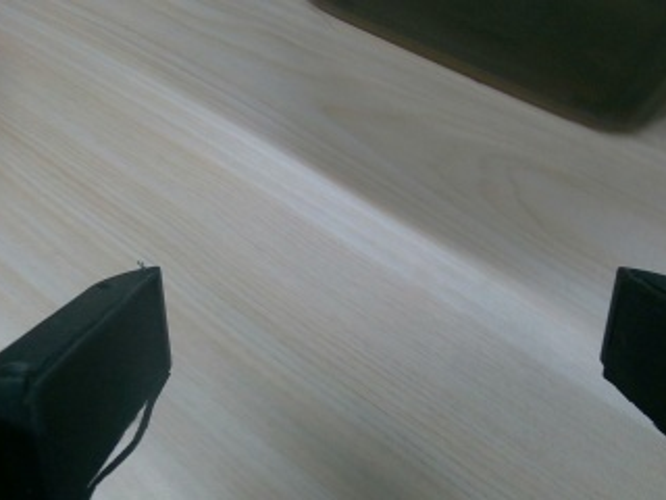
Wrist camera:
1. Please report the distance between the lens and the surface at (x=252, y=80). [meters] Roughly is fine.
Somewhere near 0.22 m.
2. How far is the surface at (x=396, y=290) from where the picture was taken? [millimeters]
That's 165 mm.
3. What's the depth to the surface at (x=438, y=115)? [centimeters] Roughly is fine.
Roughly 21 cm.
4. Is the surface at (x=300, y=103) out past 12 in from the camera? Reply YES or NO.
NO.
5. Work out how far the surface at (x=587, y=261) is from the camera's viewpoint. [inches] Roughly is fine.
Its depth is about 7 in.
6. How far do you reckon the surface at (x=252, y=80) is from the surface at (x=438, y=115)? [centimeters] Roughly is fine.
Close to 9 cm.
